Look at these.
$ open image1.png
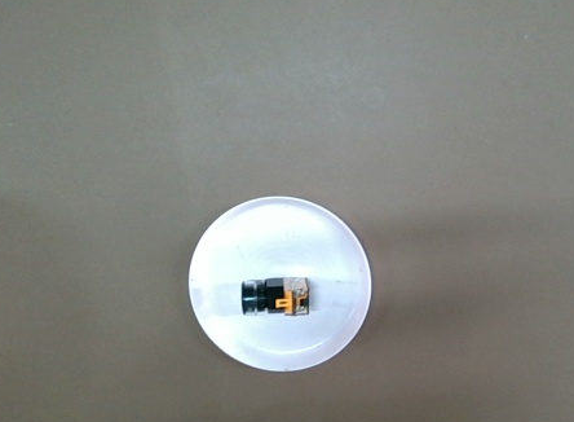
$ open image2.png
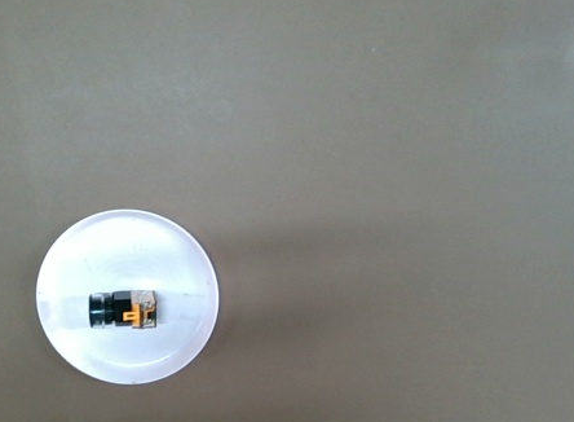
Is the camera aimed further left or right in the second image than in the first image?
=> Right
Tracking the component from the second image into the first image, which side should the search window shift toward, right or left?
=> Right
